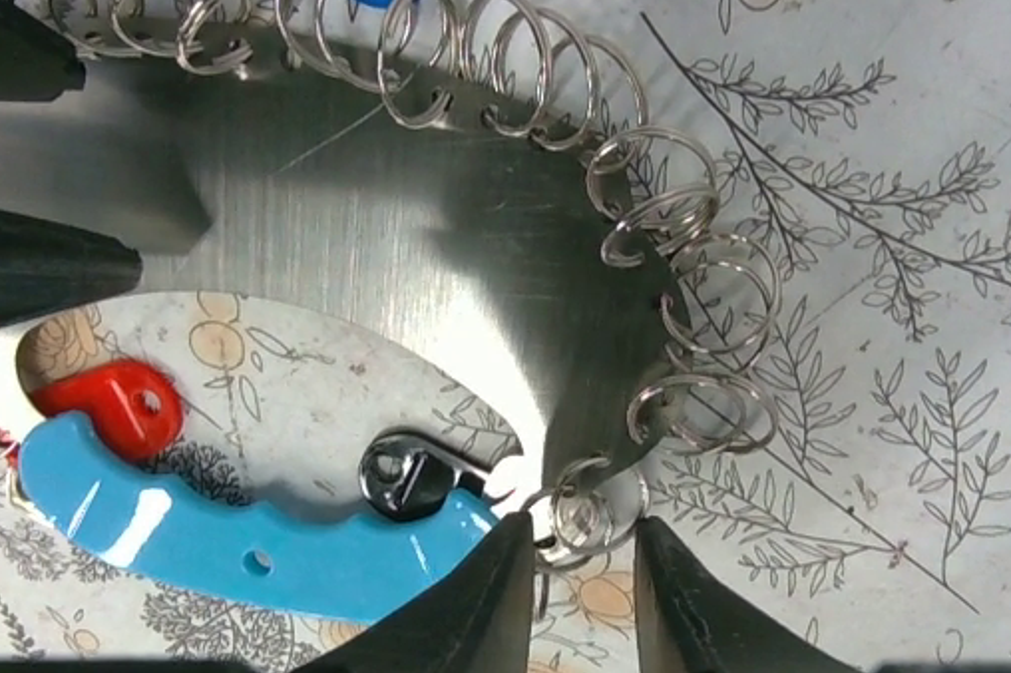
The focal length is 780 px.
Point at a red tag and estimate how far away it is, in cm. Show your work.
Pixel: (130, 401)
Edges: (73, 376), (177, 435)
Size in the image = √((177 - 73)² + (435 - 376)²) = 120 px
Real size ≈ 2.6 cm
Depth = focal length · real size / size in the image = 780 · 2.6 / 120 = 16.9 cm
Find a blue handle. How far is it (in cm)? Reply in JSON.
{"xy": [355, 570], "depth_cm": 17.4}
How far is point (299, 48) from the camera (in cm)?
13.7
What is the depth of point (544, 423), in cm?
16.0
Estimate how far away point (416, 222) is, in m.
0.15
